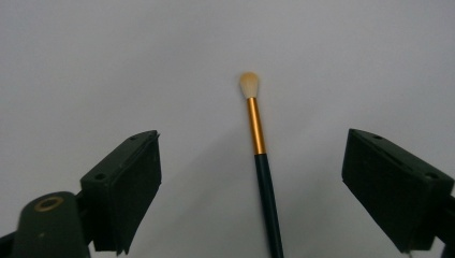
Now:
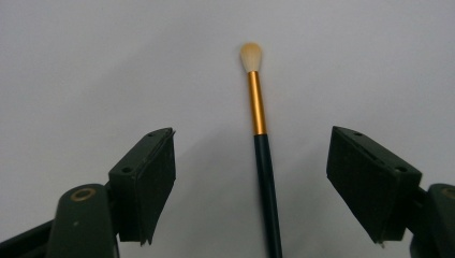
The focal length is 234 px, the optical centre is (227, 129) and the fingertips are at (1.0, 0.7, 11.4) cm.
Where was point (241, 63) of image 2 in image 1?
[241, 91]
